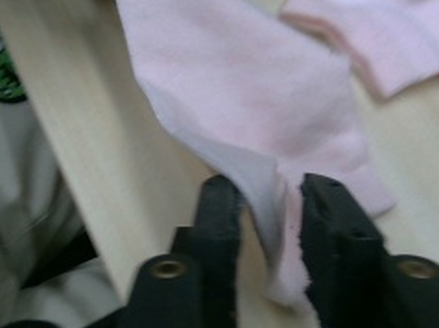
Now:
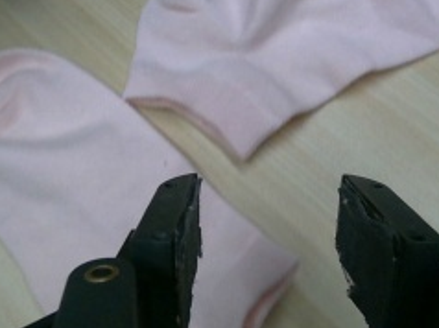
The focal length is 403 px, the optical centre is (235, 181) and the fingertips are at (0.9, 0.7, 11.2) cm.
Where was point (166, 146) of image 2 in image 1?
[319, 63]
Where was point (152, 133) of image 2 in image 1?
[304, 47]
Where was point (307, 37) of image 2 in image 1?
out of view
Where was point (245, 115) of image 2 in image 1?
[396, 59]
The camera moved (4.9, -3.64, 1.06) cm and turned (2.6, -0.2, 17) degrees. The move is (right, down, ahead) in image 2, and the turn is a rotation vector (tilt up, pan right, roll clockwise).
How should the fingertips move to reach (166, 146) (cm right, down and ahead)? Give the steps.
In image 1: (319, 63)
Lens distortion: small
Without the rotation = (319, 63) rotated by (-2.6, 0.2, -17) degrees = (284, 63)
Shift in x = 284 - 166 = 118 px
Pixels from centre = 284 - 235 = 49 px
Depth = (focal length · move right - pixels from centre · move ahead) / shift = (403 · 4.9 - 49 · 1.06) / 118 = (1974.7 - 51.94) / 118 = 1922.76 / 118 = 16.3 cm
Right of the camera = (x - centre x) · depth / focal length = (166 - 235) · 16.3 / 403 = -2.8 cm
Down from the camera = (y - centre y) · depth / focal length = (146 - 181) · 16.3 / 403 = -1.4 cm
From the fingertips = (right, down, depth) - fingertips = (-2.8, -1.4, 16.3) - (0.9, 0.7, 11.2) = (-3.7, -2.1, 5.1) cm
Would closing now pinch that exact spot? no
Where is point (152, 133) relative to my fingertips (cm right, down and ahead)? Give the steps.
In image 1: (304, 47)
Lens distortion: small
Without the rotation = (304, 47) rotated by (-2.6, 0.2, -17) degrees = (265, 52)
Shift in x = 265 - 152 = 113 px
Pixels from centre = 265 - 235 = 30 px
Depth = (focal length · move right - pixels from centre · move ahead) / shift = (403 · 4.9 - 30 · 1.06) / 113 = (1974.7 - 31.8) / 113 = 1942.9 / 113 = 17.2 cm
Right of the camera = (x - centre x) · depth / focal length = (152 - 235) · 17.2 / 403 = -3.5 cm
Down from the camera = (y - centre y) · depth / focal length = (133 - 181) · 17.2 / 403 = -2.0 cm
From the fingertips = (right, down, depth) - fingertips = (-3.5, -2.0, 17.2) - (0.9, 0.7, 11.2) = (-4.4, -2.7, 6.0) cm
Would closing now pinch that exact spot? no
